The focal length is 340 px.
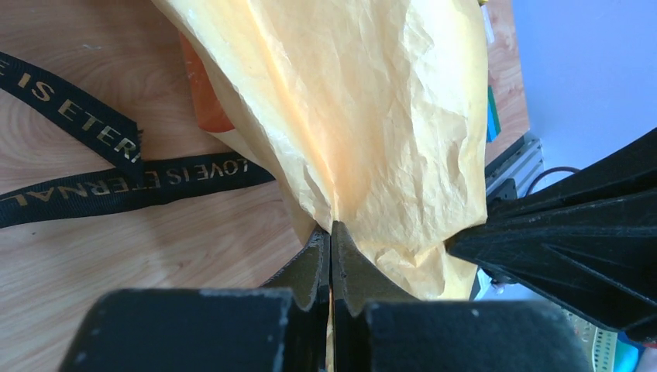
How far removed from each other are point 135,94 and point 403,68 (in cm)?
13.8

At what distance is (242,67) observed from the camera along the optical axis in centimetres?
11.0

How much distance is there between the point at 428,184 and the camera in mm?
135

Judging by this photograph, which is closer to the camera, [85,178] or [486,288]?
[85,178]

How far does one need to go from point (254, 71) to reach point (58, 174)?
11.0 centimetres

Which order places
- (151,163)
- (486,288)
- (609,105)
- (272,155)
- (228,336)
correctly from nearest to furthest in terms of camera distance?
1. (228,336)
2. (272,155)
3. (151,163)
4. (486,288)
5. (609,105)

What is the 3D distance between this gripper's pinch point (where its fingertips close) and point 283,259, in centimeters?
9.7

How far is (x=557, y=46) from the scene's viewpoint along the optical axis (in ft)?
1.97

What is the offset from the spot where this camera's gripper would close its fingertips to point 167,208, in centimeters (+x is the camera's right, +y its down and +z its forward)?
(-9.0, -0.7, 3.2)

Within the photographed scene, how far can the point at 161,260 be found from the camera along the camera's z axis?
7.04 inches

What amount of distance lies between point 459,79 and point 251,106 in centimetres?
8.1

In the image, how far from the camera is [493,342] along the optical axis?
3.1 centimetres

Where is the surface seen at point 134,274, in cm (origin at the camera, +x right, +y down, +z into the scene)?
(-10.2, 4.4, 17.0)

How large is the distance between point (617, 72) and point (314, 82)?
67.2cm

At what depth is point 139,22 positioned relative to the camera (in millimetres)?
174

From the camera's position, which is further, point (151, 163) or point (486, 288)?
point (486, 288)

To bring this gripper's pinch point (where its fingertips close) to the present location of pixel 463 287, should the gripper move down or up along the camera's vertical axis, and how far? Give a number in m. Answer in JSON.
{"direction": "down", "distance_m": 0.032}

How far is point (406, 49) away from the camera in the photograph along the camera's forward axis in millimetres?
120

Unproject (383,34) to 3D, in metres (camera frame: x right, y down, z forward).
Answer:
(0.017, -0.056, 0.120)

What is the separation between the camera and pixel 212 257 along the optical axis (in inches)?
7.82

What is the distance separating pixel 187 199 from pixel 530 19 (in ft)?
2.27

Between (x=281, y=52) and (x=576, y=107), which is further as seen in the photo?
(x=576, y=107)

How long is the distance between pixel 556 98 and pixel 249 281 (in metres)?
0.68

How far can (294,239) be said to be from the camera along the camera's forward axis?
242mm

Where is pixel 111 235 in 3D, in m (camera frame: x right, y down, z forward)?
(-0.110, 0.023, 0.163)

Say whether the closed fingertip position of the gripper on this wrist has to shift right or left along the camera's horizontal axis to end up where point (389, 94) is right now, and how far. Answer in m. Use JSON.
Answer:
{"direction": "right", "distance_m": 0.022}

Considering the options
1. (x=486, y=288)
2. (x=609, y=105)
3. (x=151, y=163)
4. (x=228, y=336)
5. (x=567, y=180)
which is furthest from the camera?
(x=609, y=105)
